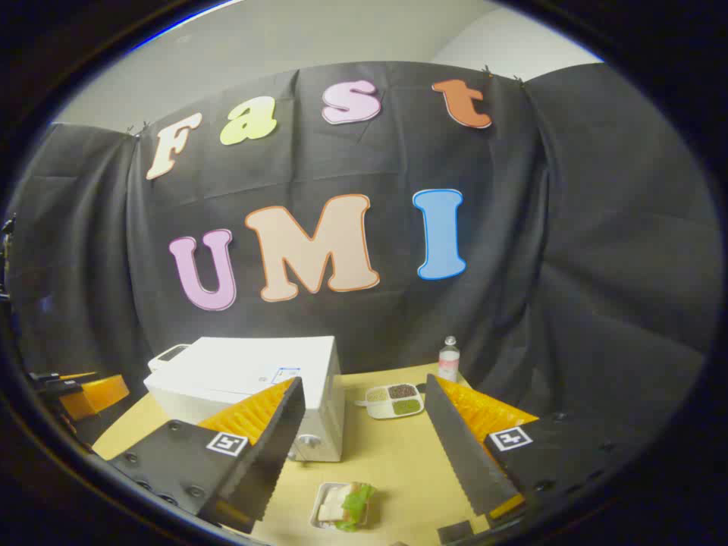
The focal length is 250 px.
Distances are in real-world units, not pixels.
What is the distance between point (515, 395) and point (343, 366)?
2.363ft

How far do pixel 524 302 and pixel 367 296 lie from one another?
548 mm

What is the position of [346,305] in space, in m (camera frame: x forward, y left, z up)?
(0.687, 0.049, -0.105)

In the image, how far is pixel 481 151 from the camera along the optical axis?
630 millimetres

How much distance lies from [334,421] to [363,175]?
2.251 feet

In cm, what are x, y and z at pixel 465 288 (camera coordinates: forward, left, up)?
(68.7, -30.7, -5.2)

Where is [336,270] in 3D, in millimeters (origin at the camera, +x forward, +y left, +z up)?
(667, 77, 8)

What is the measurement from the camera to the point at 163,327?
0.694 metres

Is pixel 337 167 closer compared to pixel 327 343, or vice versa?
pixel 327 343

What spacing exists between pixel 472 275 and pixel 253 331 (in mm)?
714

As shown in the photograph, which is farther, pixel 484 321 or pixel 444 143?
pixel 484 321

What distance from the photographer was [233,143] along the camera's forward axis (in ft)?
1.946

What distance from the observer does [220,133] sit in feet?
1.907

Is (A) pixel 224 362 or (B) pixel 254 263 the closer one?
(A) pixel 224 362

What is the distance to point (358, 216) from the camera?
25.30 inches

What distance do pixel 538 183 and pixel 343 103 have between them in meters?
0.717

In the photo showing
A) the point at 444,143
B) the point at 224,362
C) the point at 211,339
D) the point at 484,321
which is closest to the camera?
the point at 224,362

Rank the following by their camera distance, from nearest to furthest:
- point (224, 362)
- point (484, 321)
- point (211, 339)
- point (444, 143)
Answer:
1. point (224, 362)
2. point (211, 339)
3. point (444, 143)
4. point (484, 321)

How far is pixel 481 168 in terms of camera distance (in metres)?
0.639

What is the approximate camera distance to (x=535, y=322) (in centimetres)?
68.7

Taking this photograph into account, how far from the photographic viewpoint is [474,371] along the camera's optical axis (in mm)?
737

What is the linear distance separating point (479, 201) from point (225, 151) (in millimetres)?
829

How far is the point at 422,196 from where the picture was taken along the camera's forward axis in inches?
25.20
